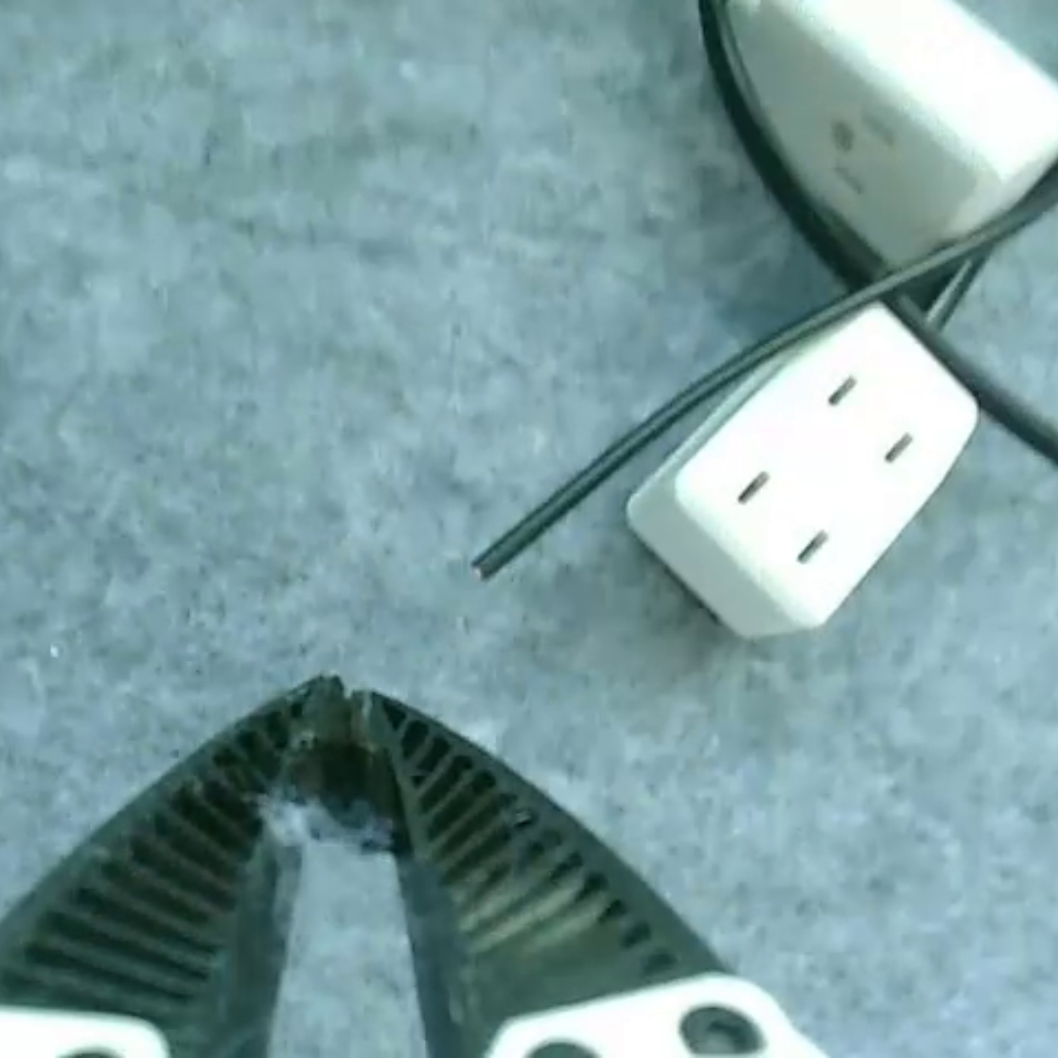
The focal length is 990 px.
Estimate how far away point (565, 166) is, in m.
0.177
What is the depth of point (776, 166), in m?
0.168
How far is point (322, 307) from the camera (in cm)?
16.6
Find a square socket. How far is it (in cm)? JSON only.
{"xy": [805, 472], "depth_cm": 14.5}
